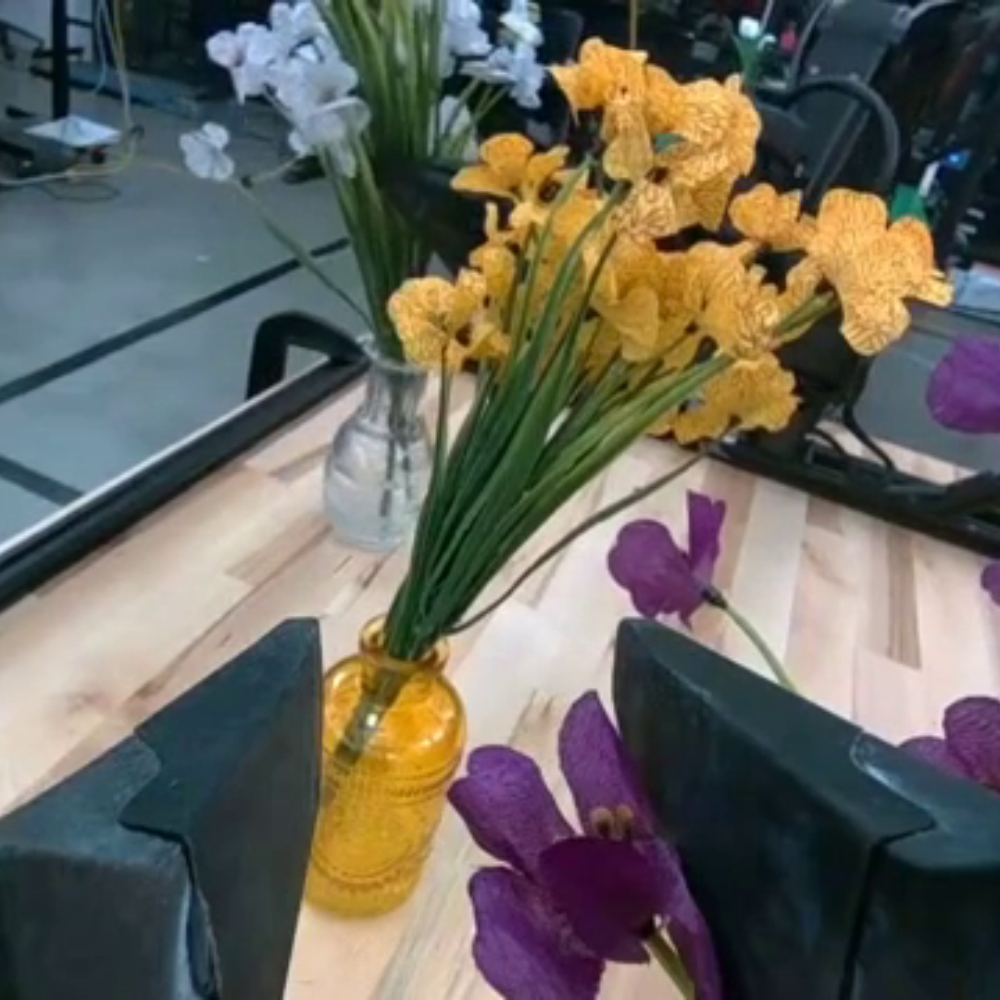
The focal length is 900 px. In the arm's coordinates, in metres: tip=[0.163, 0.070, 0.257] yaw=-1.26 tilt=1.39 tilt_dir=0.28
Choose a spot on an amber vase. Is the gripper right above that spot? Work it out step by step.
Amber vase: at (387, 784)
Going straight down, the gripper lands: below the image
Offset right in the image: about 0.024 m
Offset up in the image: about 0.156 m
Image right, in the arm's axes = (cos(yaw), sin(yaw)) = (cos(-1.26), sin(-1.26)) = (0.306, -0.952)
Image up, in the arm's axes = (-sin(yaw), cos(yaw)) = (0.952, 0.306)
Move = offset right * image right + offset up * image up = 0.024 * (0.306, -0.952) + 0.156 * (0.952, 0.306) = (0.156, 0.025) m
New position = tip + move = (0.163, 0.070) + (0.156, 0.025) = (0.319, 0.095) m
Distance to move = sqrt(0.156^2 + 0.025^2) = 0.158 m
Lined up (within 0.02 m)? 0.158 >= 0.02, so no
